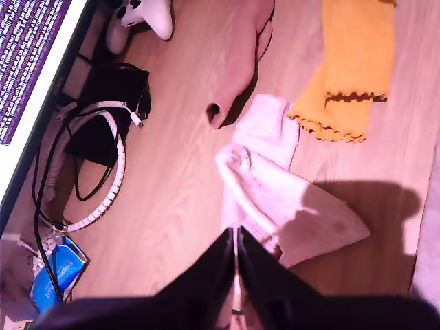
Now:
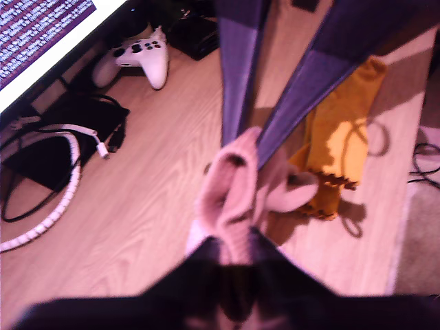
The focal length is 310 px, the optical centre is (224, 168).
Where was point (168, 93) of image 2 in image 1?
[178, 41]
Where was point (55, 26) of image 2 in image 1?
[50, 14]
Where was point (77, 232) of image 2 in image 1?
[135, 199]
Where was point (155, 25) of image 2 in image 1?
out of view
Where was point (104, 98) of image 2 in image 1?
[124, 66]
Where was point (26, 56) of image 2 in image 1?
[37, 55]
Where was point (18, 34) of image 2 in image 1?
[21, 37]
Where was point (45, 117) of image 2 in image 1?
[82, 100]
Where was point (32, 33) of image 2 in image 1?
[33, 30]
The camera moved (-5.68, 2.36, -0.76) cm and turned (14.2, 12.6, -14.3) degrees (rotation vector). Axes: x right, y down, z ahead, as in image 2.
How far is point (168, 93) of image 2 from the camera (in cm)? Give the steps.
Same point in image 1: (178, 41)
Lens distortion: small
Corrected for the turn = (178, 41) rotated by (-14.2, -12.6, 14.3) degrees = (135, 104)
Shift in x = 135 - 168 = -33 px
Pixels from centre = 135 - 224 = -89 px
Depth = (focal length · move right - pixels from centre · move ahead) / shift = (310 · (-5.68) - (-89) · (-0.76)) / (-33) = (-1760.8 - 67.64) / (-33) = -1828.44 / (-33) = 55.4 cm
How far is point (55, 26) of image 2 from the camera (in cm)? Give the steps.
Same point in image 1: (50, 14)
Lens distortion: small
Corrected for the turn = (50, 14) rotated by (-14.2, -12.6, 14.3) degrees = (12, 40)
Shift in x = 12 - 55 = -43 px
Pixels from centre = 12 - 224 = -212 px
Depth = (focal length · move right - pixels from centre · move ahead) / shift = (310 · (-5.68) - (-212) · (-0.76)) / (-43) = (-1760.8 - 161.12) / (-43) = -1921.92 / (-43) = 44.7 cm
